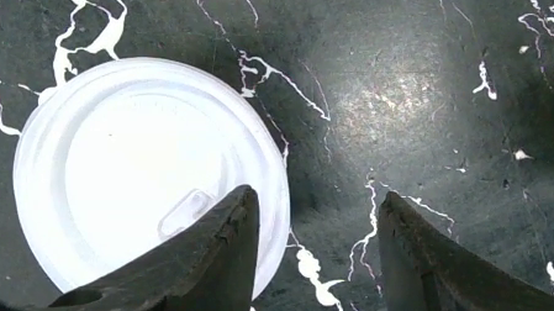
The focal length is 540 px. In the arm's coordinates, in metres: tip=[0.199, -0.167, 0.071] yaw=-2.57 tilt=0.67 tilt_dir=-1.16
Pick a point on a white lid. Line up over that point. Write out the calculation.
White lid: at (143, 140)
Where the gripper would land: (299, 149)
Error right in the picture ~ -0.055 m
Error up in the picture ~ 0.008 m
Picture right, in the arm's axes = (cos(yaw), sin(yaw)) = (cos(-2.57), sin(-2.57)) = (-0.841, -0.541)
Picture up, in the arm's axes = (-sin(yaw), cos(yaw)) = (0.541, -0.841)
Move = error right * picture right + error up * picture up = -0.055 * (-0.841, -0.541) + 0.008 * (0.541, -0.841) = (0.051, 0.023) m
Goal = tip + move = (0.199, -0.167) + (0.051, 0.023) = (0.250, -0.144) m
Length of the move = sqrt(0.051**2 + 0.023**2) = 0.056 m
Lined up before moving (within 0.02 m)? 0.056 >= 0.02, so no
